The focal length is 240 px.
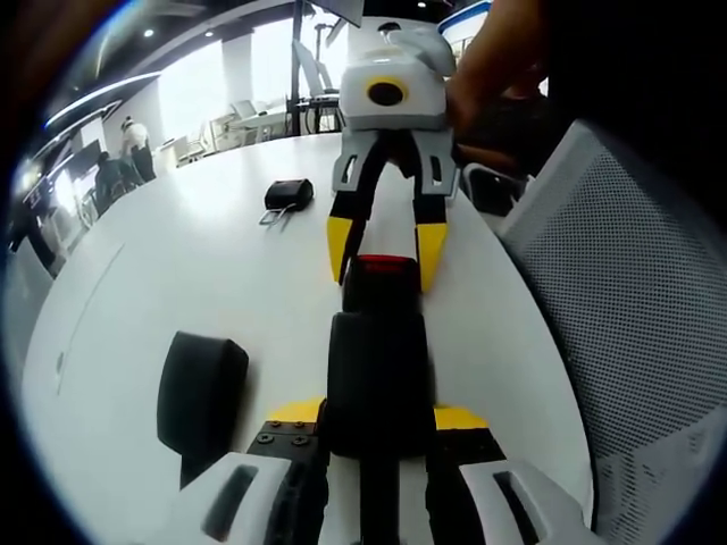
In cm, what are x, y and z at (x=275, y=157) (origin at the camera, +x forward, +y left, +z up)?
(40.1, 19.9, 27.0)

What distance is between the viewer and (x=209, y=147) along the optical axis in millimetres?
2937

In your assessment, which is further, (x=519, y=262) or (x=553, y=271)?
(x=519, y=262)

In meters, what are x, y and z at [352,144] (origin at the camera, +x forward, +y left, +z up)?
(0.171, 0.018, 0.120)

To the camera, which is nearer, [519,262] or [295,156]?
[519,262]

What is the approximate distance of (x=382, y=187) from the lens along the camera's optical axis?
29.0cm

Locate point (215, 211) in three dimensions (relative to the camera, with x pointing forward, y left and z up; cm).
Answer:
(25.8, 21.2, 10.6)

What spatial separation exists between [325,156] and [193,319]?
36.3cm

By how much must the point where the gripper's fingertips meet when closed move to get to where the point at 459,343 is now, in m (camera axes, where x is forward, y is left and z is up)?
(0.032, -0.052, 0.024)

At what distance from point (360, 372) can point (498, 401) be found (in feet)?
0.29

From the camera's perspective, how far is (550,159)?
0.570 ft

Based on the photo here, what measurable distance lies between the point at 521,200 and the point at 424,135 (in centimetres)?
13.6

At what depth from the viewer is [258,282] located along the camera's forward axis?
0.18 m

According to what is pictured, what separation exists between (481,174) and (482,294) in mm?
799

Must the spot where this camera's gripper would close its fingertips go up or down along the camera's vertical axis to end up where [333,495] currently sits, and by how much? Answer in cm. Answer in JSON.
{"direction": "down", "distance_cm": 4.3}

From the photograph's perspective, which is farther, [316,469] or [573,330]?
[573,330]

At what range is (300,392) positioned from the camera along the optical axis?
0.405 ft

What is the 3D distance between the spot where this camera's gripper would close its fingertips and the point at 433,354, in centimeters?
4.7

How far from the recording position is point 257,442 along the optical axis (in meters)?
0.06

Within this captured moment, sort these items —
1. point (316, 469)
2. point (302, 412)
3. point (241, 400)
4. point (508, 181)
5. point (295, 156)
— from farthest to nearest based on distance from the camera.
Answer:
point (508, 181) > point (295, 156) > point (241, 400) > point (302, 412) > point (316, 469)

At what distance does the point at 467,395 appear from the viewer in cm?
12.5

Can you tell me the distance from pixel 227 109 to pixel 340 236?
4.73 meters

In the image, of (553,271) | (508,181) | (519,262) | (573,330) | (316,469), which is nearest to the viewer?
(316,469)

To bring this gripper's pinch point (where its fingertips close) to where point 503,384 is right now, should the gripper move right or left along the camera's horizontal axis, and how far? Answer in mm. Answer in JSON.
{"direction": "right", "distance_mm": 78}

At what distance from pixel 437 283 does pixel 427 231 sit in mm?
45

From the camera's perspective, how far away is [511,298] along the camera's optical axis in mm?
175

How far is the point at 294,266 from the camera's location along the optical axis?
0.19 metres
